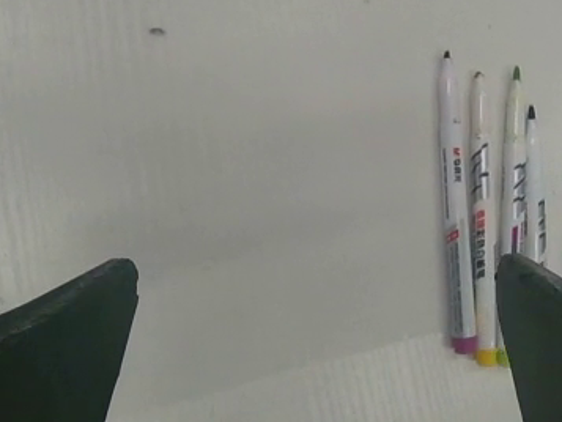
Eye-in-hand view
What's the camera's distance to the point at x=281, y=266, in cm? 25.1 cm or so.
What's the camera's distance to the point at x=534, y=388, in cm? 11.7 cm or so.
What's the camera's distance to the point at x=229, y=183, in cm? 24.6 cm or so.
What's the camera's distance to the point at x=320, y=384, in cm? 25.5 cm or so.
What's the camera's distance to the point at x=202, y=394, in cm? 24.6 cm or so.
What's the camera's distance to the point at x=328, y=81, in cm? 25.4 cm or so.
